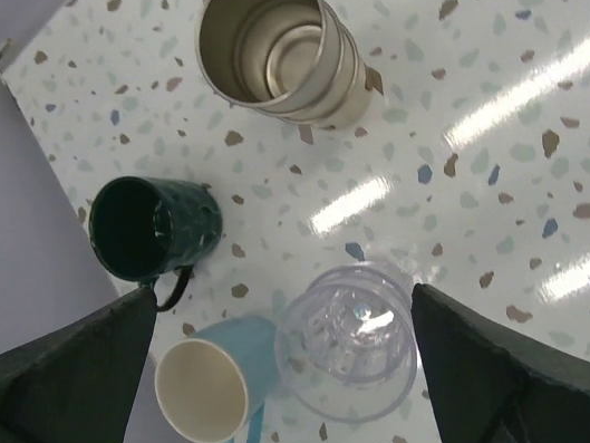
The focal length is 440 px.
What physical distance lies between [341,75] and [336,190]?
0.134 meters

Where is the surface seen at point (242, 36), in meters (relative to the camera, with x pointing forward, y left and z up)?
(0.279, 0.034, 0.119)

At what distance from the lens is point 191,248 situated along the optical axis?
1.258ft

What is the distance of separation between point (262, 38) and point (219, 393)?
284 millimetres

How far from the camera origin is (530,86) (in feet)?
1.067

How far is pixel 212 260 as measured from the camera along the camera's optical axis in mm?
437

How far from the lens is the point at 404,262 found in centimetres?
36.9

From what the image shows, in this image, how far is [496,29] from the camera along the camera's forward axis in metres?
0.331

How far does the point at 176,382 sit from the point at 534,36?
0.389 meters

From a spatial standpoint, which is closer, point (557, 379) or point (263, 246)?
point (557, 379)

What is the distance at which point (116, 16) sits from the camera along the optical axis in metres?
0.459

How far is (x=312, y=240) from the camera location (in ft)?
1.304

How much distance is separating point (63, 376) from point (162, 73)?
406 millimetres

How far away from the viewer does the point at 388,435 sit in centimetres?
38.5

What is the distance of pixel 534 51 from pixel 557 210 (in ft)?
0.400

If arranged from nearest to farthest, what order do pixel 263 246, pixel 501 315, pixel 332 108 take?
pixel 332 108 < pixel 501 315 < pixel 263 246

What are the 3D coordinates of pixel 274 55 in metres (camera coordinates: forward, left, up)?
(0.306, 0.014, 0.117)

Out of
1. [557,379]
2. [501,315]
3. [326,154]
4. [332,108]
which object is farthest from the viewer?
[326,154]

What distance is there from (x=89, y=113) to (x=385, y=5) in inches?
12.99

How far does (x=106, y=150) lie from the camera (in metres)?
0.475

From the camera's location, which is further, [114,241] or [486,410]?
[114,241]

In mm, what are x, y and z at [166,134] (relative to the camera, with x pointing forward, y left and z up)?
(446, 130, 89)

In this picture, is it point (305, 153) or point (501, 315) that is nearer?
point (501, 315)
